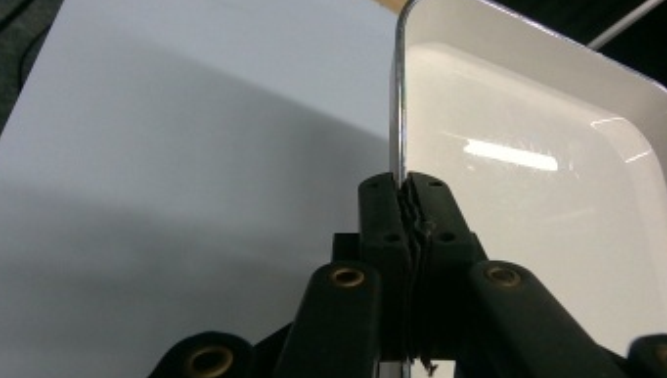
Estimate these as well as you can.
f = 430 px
Seen from the camera, the point at (343, 288) lies at a depth of 70 mm.
The point at (180, 163) sits 186 mm from the camera.
The distance between the lens and the dish near (552, 204) is 191 mm.
Between the point at (177, 298) and the point at (566, 220), the one lying at greater depth is the point at (566, 220).
Between the point at (220, 214) and the point at (356, 316), the one closer to the camera is the point at (356, 316).
The point at (245, 171) is at a depth of 202 mm.
Measured in 3D, the distance from the point at (245, 171) to the dish near (552, 204) is 144 mm.
